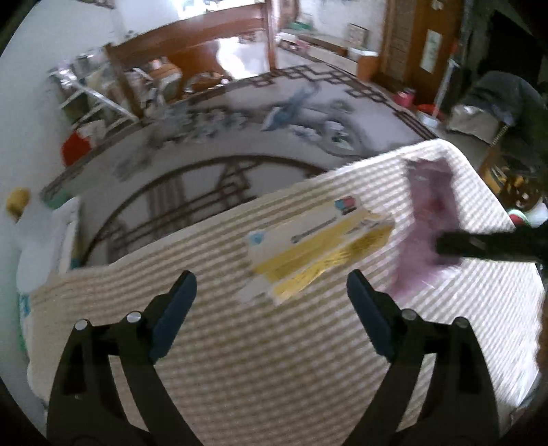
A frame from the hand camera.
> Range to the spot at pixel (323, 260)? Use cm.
Approximately 15.1 centimeters.
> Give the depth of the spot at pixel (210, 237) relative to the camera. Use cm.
The camera is 20.5 centimeters from the spot at pixel (210, 237).
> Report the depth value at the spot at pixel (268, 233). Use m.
Around 0.165 meters.
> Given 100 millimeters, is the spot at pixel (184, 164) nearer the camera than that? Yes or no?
No
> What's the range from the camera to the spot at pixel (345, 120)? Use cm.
Maybe 30.3 centimeters.
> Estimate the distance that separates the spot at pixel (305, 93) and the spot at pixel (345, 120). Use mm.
About 113 millimeters apart.
